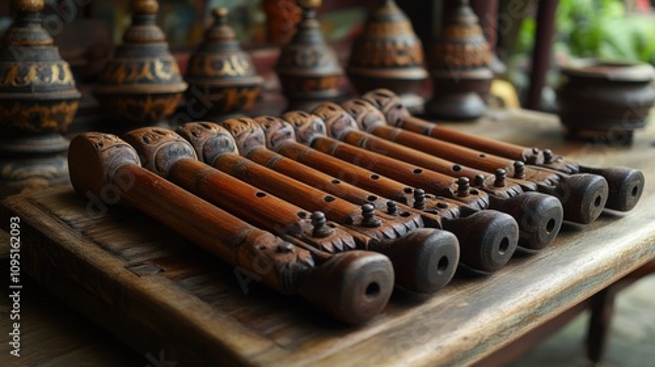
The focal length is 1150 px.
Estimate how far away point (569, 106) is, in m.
1.59
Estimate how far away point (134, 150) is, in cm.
118.2
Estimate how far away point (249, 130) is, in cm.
128.1
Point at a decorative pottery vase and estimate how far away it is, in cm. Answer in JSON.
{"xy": [222, 72], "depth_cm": 150.2}
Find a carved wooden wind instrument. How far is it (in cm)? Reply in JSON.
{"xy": [231, 235], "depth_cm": 103.4}
